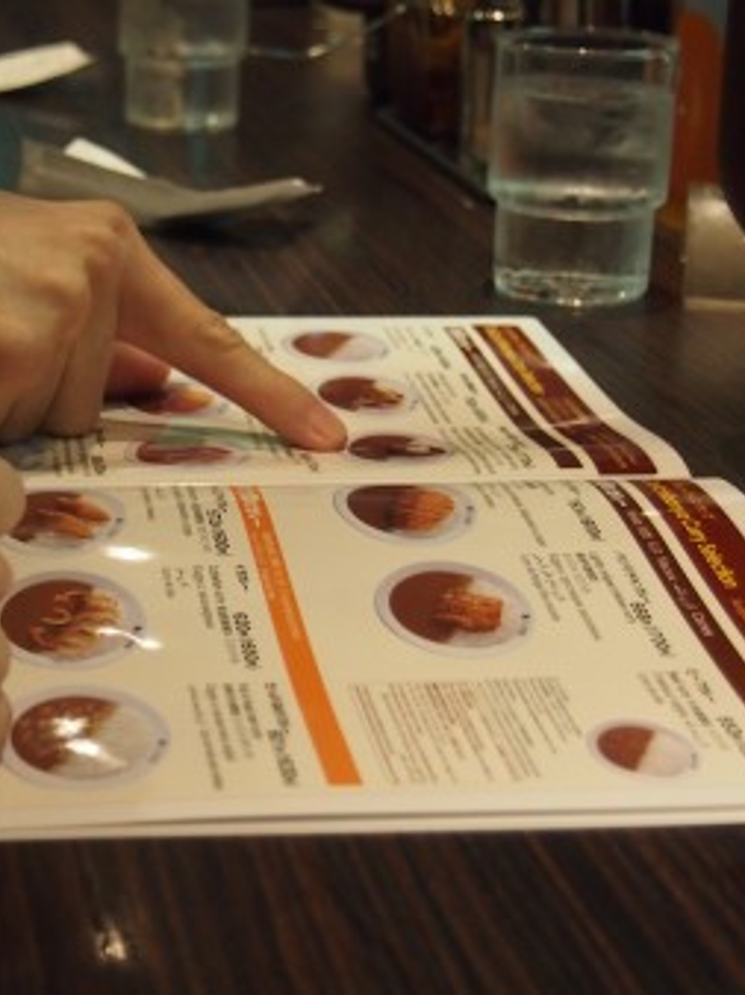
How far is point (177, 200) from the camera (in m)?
1.14
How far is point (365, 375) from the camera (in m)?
0.84
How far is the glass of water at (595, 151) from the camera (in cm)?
105.6
